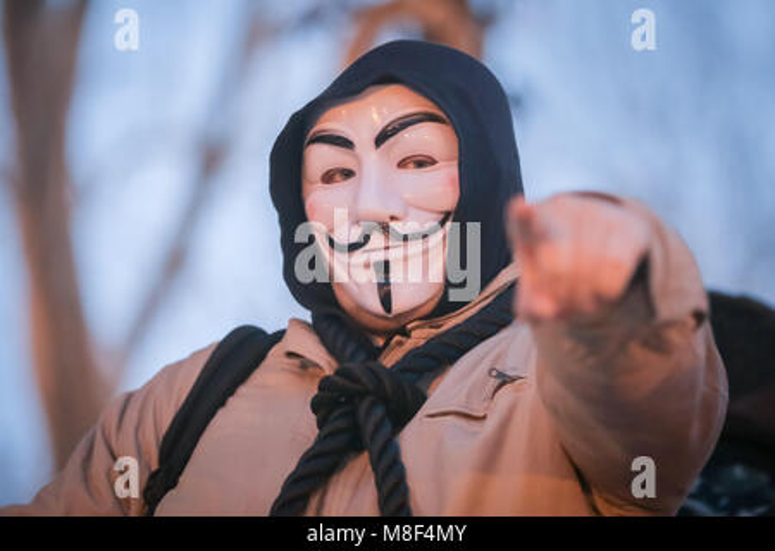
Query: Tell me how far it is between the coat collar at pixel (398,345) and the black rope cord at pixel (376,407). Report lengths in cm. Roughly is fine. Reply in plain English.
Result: Straight-line distance, the coat collar at pixel (398,345) to the black rope cord at pixel (376,407): 13 centimetres.
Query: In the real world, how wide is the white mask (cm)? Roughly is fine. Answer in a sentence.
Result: In reality, the white mask is 14 centimetres wide.
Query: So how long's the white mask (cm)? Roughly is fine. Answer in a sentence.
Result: The longest side of the white mask is approximately 21 centimetres.
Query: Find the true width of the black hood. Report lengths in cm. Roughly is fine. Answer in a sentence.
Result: The black hood is approximately 24 centimetres in width.
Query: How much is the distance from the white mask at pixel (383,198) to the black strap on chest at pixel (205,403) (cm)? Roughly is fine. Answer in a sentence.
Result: Taking depth into account, the white mask at pixel (383,198) and the black strap on chest at pixel (205,403) are 24 centimetres apart.
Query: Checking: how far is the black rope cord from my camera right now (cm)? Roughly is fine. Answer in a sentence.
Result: The black rope cord sits 103 centimetres from the camera.
